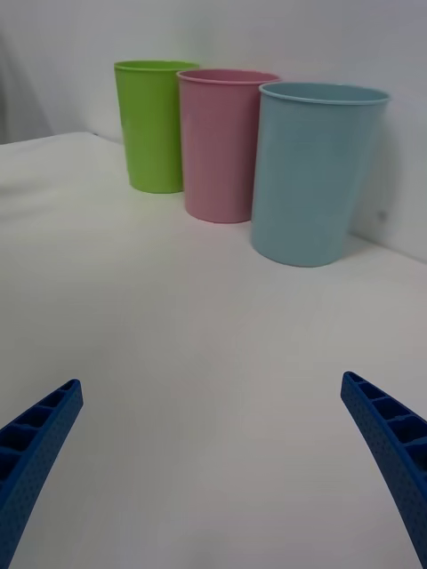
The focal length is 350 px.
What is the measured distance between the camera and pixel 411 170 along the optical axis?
499mm

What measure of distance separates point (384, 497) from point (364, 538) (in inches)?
1.44

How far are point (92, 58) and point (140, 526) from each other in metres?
1.055

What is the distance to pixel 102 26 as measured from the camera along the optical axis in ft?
2.723

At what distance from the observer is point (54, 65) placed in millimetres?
1057

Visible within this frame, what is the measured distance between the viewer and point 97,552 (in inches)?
9.05

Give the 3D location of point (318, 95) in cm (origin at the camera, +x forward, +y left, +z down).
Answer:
(49.8, -15.7, -27.6)

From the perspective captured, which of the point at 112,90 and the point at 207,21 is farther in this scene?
the point at 112,90

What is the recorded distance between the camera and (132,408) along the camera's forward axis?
31.8 centimetres

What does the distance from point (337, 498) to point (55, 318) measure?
13.31 inches

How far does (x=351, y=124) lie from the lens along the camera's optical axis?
39.0 centimetres

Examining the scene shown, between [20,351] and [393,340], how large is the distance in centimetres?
41.0

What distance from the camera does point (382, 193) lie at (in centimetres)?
54.0

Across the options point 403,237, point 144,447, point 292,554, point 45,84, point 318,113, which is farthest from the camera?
point 45,84

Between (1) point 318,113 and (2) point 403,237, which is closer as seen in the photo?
(1) point 318,113

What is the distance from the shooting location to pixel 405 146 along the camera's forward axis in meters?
0.491

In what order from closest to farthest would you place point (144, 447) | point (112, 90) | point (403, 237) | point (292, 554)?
point (292, 554) → point (144, 447) → point (403, 237) → point (112, 90)

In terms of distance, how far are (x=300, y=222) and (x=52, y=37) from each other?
101.1 centimetres

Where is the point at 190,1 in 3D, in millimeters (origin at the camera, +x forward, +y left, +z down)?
(632, 35, -525)

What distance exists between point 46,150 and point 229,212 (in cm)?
61.5

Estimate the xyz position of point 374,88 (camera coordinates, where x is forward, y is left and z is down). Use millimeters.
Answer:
(487, -231, -280)

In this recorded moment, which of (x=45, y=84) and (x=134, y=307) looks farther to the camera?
(x=45, y=84)

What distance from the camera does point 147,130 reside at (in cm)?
63.8
